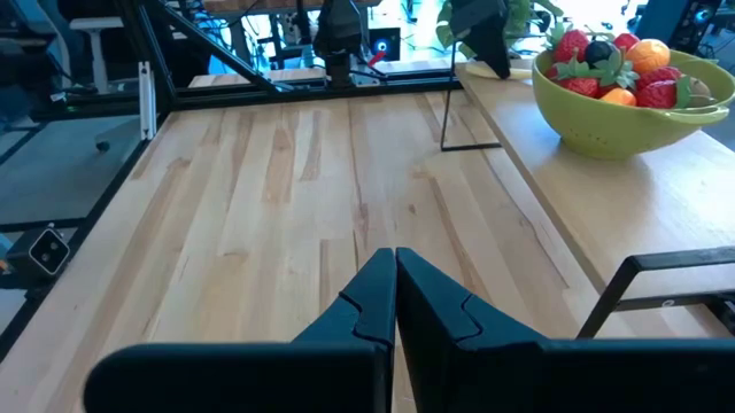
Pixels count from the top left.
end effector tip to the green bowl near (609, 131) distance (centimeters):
26.4
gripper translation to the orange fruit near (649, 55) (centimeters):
21.2 to the right, 6.4 up, 21.7 forward
